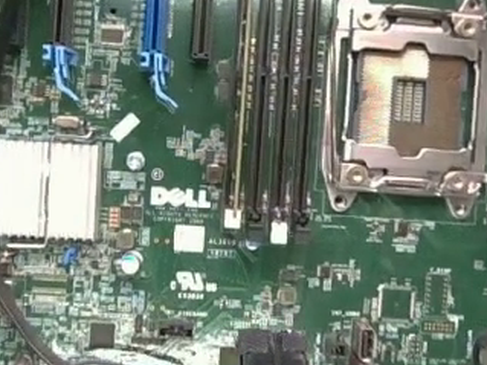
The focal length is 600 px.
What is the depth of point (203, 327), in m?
0.272
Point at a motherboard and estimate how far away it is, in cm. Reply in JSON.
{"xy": [272, 116], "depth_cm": 27.1}
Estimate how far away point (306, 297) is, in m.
0.275
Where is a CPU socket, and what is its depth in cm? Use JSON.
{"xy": [408, 89], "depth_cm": 27.4}
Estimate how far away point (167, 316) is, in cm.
27.1
